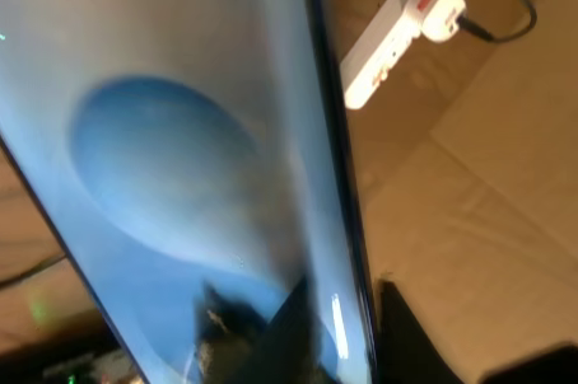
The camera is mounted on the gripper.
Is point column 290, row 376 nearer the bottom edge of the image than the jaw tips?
Yes.
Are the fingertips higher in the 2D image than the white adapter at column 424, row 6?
No.
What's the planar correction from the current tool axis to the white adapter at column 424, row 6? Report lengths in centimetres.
You'd move 6.7 cm right and 2.9 cm up.
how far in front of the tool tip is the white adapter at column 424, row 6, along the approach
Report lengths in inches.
The white adapter at column 424, row 6: 12.5 in.
